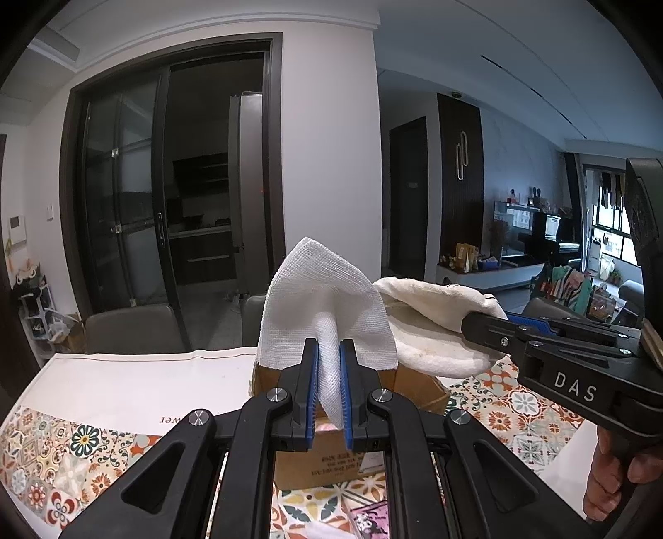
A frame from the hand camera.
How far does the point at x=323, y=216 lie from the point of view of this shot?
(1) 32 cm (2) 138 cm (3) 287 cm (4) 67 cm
2

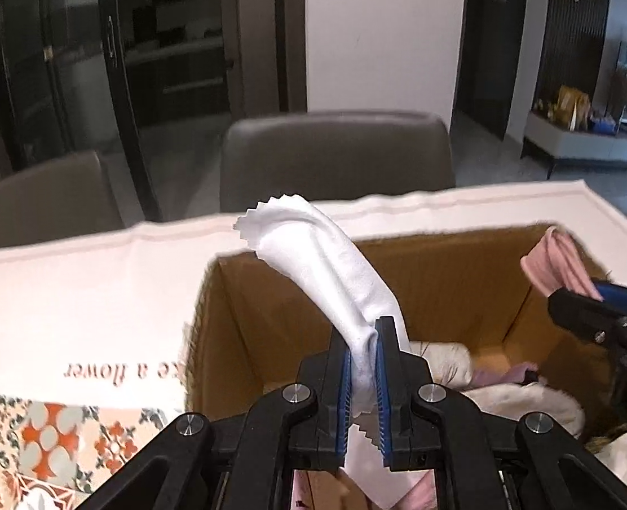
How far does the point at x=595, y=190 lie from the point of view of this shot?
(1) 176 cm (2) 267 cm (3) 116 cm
1

